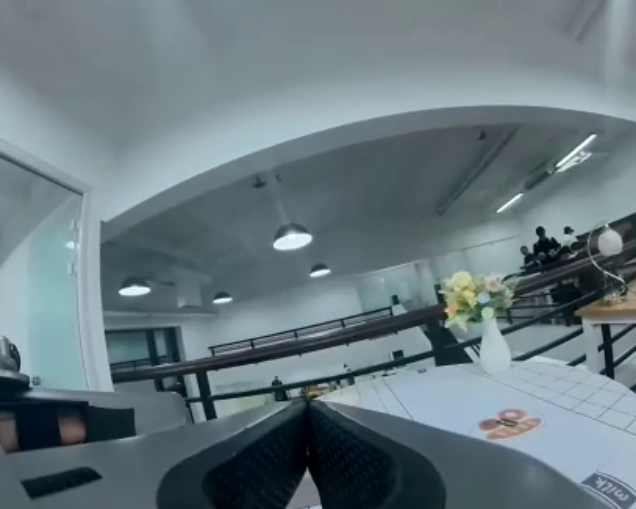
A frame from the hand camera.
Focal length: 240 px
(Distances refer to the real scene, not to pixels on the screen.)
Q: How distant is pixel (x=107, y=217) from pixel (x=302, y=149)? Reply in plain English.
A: Measured in 3D, the distance from pixel (x=302, y=149) to pixel (x=107, y=217) is 1.58 meters.
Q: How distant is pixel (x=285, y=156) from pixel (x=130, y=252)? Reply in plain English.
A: Measured in 3D, the distance from pixel (x=130, y=252) to pixel (x=285, y=156) is 4.15 meters.
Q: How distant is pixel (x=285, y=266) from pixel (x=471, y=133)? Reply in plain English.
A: Measured in 3D, the distance from pixel (x=471, y=133) to pixel (x=285, y=266) is 4.54 meters.
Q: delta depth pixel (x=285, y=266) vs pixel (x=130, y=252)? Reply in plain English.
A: The extra depth of pixel (x=285, y=266) over pixel (x=130, y=252) is 1.71 meters.
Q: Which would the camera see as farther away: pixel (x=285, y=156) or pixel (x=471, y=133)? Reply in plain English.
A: Ranking pixel (x=285, y=156) and pixel (x=471, y=133) by depth, the farther comes out as pixel (x=471, y=133).
